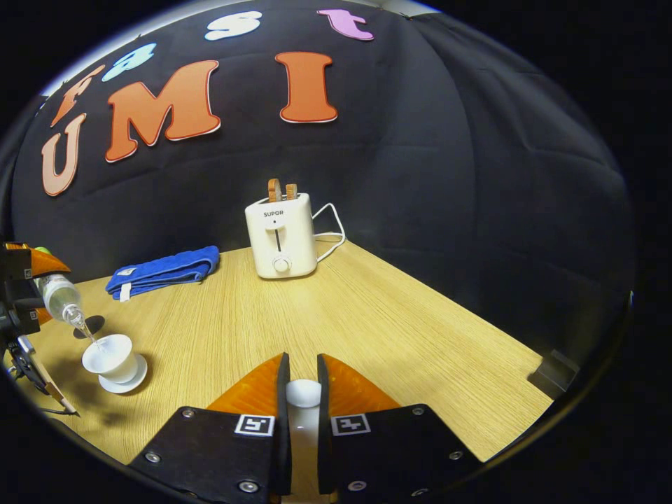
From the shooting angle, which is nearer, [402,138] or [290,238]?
[290,238]

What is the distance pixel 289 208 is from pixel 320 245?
0.870 feet

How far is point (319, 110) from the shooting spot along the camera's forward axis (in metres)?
0.575

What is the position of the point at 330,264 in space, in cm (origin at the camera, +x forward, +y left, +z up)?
(52.6, 1.3, -3.2)

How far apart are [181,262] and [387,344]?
553mm

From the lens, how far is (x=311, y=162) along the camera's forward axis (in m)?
0.648

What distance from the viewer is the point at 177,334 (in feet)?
0.865

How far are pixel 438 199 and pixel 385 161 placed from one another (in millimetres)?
240

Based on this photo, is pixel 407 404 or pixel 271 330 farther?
pixel 271 330

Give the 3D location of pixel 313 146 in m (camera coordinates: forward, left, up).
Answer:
(0.627, 0.058, 0.371)

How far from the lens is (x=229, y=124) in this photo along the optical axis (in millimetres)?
494

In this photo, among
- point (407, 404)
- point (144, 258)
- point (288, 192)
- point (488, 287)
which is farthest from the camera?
point (488, 287)

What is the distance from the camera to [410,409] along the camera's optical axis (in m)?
0.069

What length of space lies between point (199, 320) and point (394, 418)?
35.2 centimetres

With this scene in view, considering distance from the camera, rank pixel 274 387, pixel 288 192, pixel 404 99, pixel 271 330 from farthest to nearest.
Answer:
pixel 404 99, pixel 288 192, pixel 271 330, pixel 274 387

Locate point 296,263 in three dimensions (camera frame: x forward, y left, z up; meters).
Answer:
(0.450, 0.080, -0.027)

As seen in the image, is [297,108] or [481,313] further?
[481,313]

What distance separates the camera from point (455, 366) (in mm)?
195

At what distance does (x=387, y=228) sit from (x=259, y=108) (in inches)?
25.54

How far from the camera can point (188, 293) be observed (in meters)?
0.403

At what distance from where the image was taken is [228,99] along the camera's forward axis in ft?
1.482

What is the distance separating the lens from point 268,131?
552 mm

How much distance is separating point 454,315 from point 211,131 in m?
0.742
